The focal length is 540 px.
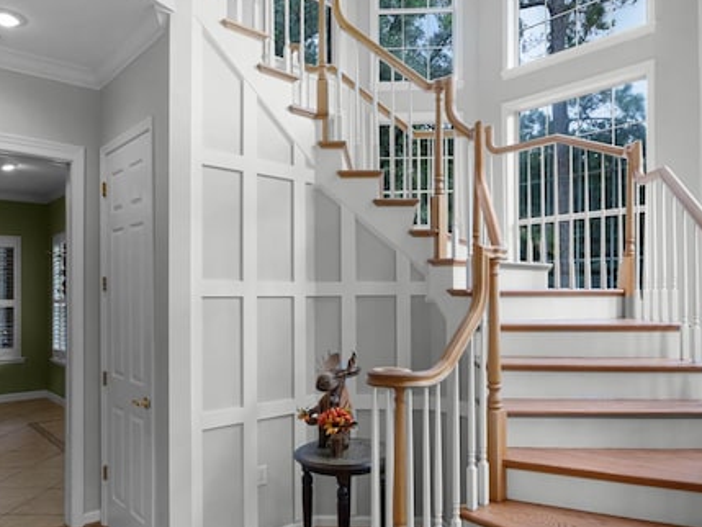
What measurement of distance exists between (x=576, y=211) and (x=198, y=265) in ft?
11.6

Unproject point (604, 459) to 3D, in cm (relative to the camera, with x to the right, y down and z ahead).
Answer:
(114, 88, 238)

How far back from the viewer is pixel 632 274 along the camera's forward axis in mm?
3678

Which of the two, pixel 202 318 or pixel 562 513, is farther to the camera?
pixel 202 318

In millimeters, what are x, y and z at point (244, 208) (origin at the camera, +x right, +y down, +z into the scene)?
(-607, -311, 3131)

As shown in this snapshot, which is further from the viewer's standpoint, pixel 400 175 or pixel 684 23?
pixel 400 175

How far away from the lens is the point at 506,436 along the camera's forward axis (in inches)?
99.9

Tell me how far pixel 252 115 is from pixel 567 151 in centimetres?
317

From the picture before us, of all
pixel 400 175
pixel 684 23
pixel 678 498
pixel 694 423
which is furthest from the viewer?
pixel 400 175

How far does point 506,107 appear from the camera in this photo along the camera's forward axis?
17.6 ft

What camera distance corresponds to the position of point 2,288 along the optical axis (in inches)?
301

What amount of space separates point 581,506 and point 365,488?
1474 mm

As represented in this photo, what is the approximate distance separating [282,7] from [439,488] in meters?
4.53

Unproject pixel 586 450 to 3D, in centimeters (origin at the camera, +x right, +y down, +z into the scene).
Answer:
(112, 89, 251)

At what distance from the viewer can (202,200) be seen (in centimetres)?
296

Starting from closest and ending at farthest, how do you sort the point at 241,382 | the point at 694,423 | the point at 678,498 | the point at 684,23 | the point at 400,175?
the point at 678,498, the point at 694,423, the point at 241,382, the point at 684,23, the point at 400,175

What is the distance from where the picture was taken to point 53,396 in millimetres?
7725

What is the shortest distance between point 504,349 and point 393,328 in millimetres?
689

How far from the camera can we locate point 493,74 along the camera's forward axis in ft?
17.9

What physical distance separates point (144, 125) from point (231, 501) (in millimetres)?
2148

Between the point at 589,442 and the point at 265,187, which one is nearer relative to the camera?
the point at 589,442

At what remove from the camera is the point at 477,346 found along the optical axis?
106 inches

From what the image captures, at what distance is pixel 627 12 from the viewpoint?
15.2 feet
